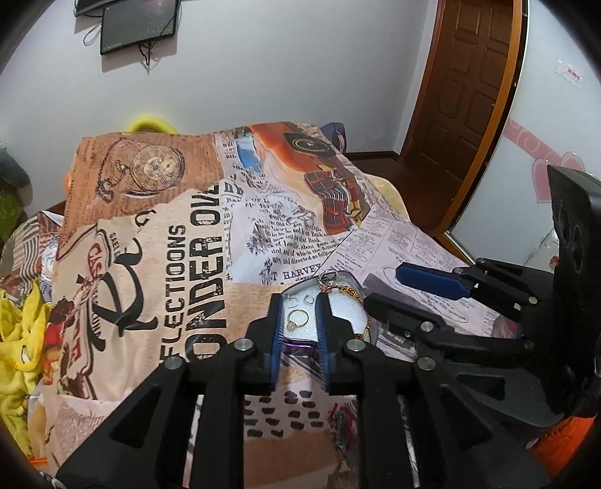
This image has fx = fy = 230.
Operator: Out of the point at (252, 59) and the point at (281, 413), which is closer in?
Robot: The point at (281, 413).
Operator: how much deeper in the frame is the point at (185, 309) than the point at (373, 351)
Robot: Roughly 5.1 in.
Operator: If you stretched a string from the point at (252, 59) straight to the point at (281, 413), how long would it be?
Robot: Roughly 55.2 in.
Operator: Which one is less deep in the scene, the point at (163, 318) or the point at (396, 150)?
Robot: The point at (163, 318).
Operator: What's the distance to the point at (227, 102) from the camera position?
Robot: Roughly 42.2 in.
